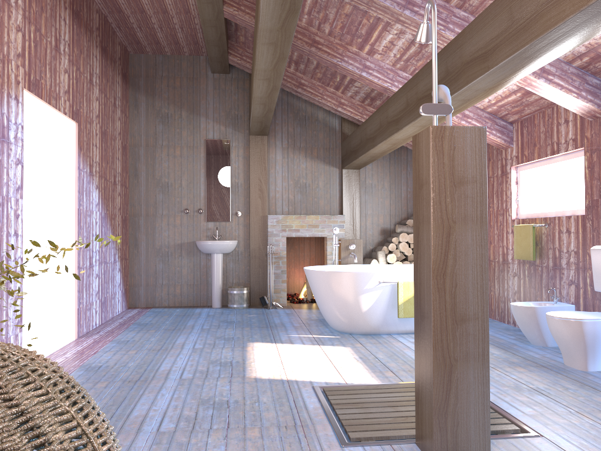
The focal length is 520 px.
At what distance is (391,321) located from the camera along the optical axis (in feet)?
16.9

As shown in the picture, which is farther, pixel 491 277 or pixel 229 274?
pixel 229 274

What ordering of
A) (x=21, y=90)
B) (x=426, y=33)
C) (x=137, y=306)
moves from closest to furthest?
(x=426, y=33) < (x=21, y=90) < (x=137, y=306)

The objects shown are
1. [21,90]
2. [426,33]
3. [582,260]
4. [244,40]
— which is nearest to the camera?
[426,33]

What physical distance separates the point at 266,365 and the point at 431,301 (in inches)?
82.0

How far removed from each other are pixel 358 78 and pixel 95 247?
11.4ft

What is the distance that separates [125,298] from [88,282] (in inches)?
66.6

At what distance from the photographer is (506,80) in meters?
3.31

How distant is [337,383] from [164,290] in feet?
14.8

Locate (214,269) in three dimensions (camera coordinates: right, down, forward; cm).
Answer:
(-120, 62, 729)

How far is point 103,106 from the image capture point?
6149mm

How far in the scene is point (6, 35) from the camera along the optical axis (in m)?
3.69

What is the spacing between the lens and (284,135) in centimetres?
770

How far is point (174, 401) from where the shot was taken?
10.3ft

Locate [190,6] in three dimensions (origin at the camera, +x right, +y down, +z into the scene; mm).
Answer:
(-1257, -2505, 5947)

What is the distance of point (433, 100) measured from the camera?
2.57 m

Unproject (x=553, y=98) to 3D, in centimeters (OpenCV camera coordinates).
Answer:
(209, -105, 430)

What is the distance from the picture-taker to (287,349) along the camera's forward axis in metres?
4.60

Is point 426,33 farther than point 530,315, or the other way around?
point 530,315

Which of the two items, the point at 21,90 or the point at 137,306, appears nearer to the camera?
the point at 21,90

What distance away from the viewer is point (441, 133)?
2.28 meters

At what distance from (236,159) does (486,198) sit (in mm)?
5663

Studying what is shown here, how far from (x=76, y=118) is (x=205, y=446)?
3.87m
